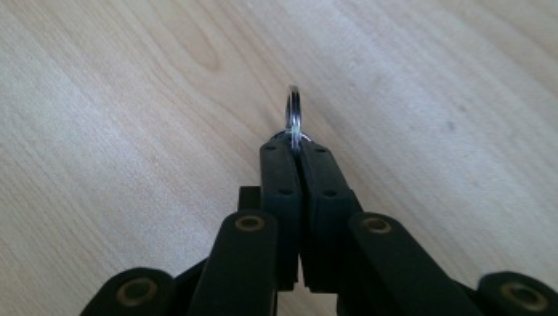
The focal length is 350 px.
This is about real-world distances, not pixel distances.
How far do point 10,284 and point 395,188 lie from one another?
0.476ft

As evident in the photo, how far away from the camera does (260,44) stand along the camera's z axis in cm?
12.7

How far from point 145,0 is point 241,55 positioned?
1.64 inches

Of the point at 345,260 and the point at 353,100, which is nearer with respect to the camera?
the point at 345,260

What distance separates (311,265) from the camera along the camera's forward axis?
0.081 metres

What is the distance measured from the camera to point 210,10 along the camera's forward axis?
0.127 metres

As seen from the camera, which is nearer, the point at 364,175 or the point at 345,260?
the point at 345,260

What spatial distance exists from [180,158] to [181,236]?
2.8 cm

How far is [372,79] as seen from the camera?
0.415 ft

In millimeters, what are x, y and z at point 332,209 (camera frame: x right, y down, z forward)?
(12, 11, 77)

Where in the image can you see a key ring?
[294,114]

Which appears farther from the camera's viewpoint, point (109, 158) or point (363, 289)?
point (109, 158)

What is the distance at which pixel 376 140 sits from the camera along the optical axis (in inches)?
4.97

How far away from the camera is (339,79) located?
0.126m

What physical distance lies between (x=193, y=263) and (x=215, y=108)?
0.057 metres

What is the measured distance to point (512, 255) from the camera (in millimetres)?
125

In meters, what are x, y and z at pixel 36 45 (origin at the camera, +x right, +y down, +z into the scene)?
(-0.091, -0.042, 0.126)

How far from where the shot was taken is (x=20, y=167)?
0.125 meters
